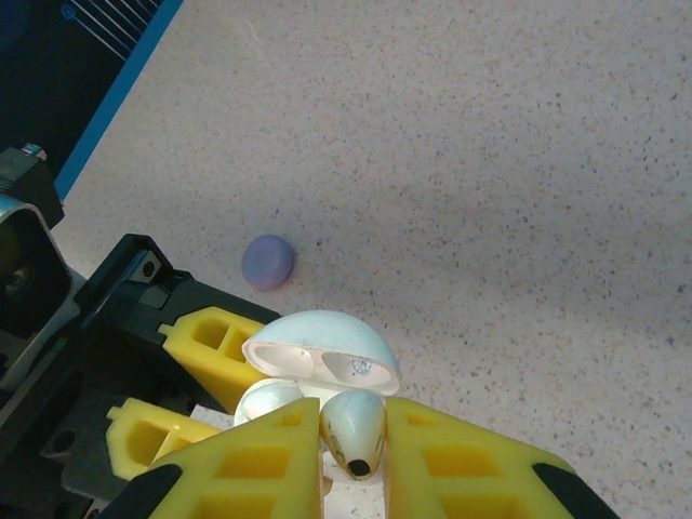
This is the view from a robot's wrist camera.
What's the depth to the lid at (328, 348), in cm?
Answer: Looking through the camera, the lid at (328, 348) is about 11.0 centimeters away.
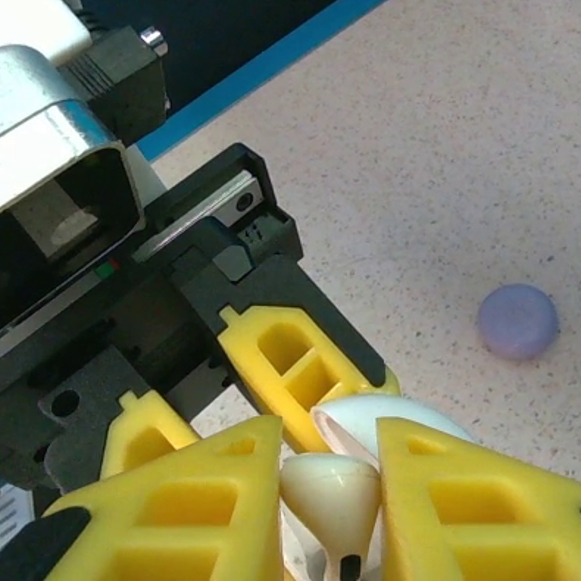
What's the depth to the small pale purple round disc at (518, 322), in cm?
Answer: Looking through the camera, the small pale purple round disc at (518, 322) is about 36.0 centimeters away.
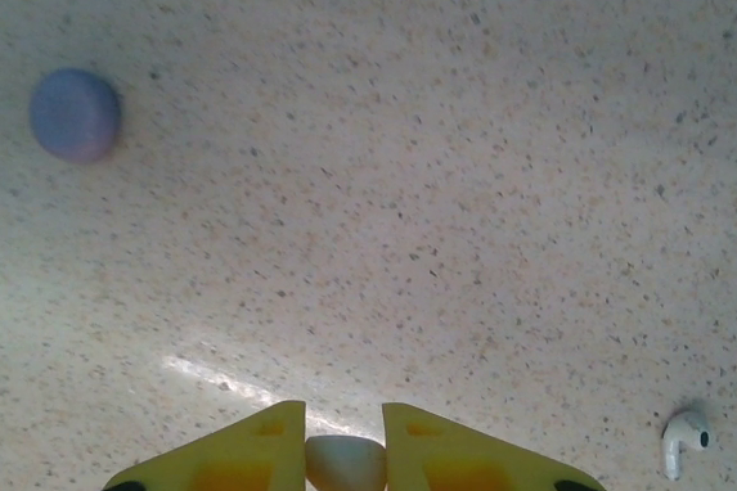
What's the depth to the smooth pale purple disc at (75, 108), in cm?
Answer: Looking through the camera, the smooth pale purple disc at (75, 108) is about 26.1 centimeters away.
